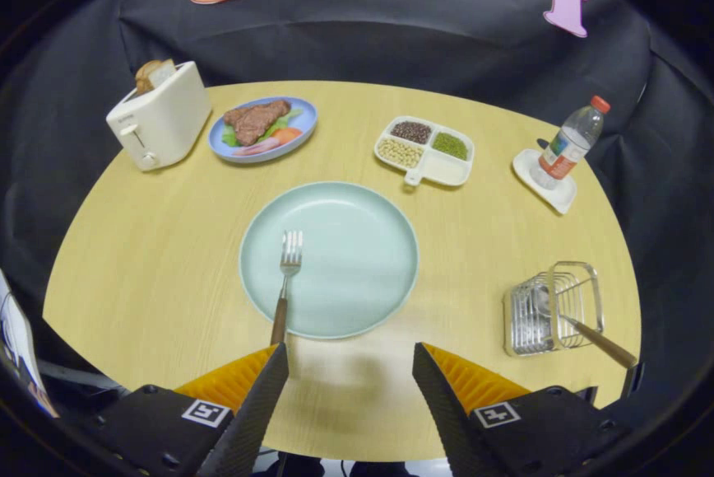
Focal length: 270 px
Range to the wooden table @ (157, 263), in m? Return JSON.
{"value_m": 0.29}
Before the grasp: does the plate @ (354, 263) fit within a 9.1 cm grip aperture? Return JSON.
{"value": false}
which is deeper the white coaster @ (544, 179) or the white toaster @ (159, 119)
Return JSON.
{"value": "white coaster"}
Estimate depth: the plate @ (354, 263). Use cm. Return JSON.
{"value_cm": 31}
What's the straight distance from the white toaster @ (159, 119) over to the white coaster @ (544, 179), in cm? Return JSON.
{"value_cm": 66}
